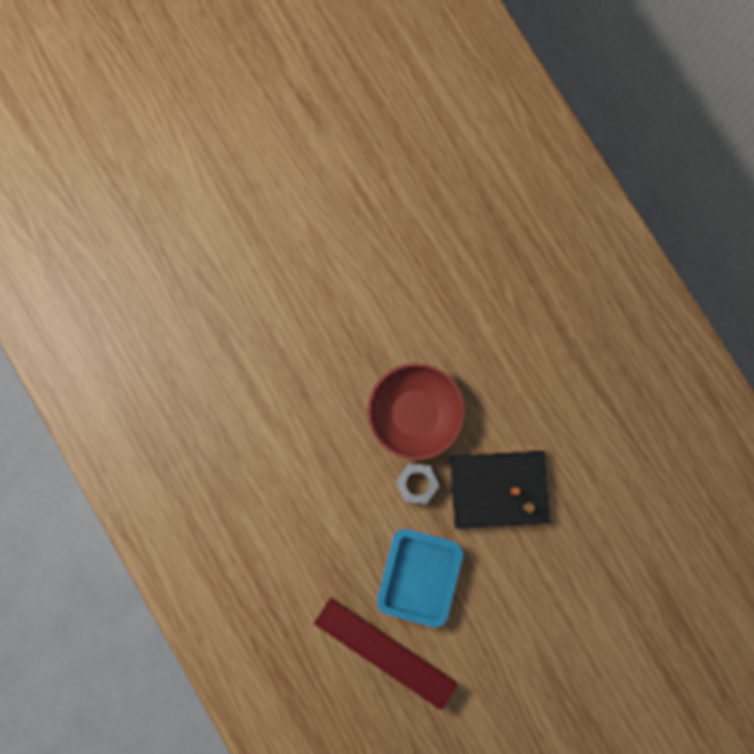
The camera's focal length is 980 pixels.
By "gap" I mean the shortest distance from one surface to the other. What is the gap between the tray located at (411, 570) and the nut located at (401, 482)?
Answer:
0.023 m.
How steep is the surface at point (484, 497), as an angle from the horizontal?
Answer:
0 deg.
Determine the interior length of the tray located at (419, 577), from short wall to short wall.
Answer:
0.061 m.
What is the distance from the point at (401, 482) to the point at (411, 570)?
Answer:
0.076 m.
